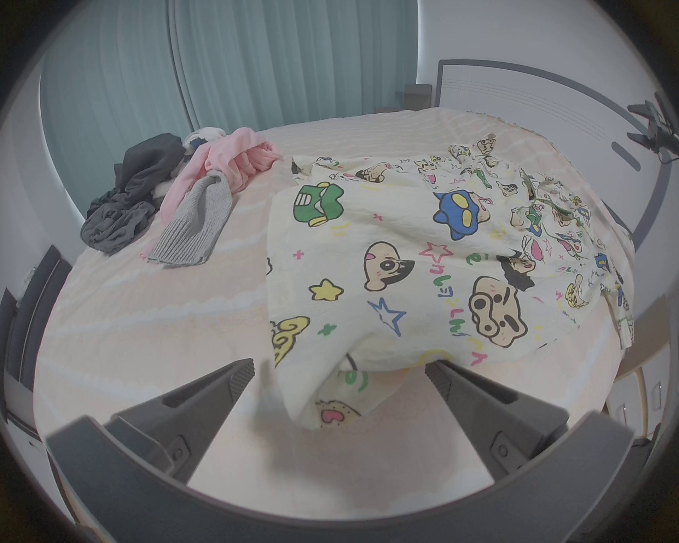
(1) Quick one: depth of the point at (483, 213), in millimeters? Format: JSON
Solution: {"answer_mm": 120}
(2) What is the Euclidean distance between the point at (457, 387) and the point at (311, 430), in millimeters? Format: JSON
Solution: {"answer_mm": 79}
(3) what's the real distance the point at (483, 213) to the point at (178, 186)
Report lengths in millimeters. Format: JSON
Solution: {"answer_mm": 374}
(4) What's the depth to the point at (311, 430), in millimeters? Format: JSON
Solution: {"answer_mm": 81}
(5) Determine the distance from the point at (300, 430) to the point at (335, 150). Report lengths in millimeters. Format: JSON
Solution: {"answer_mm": 485}
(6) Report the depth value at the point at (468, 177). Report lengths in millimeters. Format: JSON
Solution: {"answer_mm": 228}
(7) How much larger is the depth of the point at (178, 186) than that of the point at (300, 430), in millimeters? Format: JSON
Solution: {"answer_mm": 124}
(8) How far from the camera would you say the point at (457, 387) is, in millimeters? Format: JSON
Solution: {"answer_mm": 60}
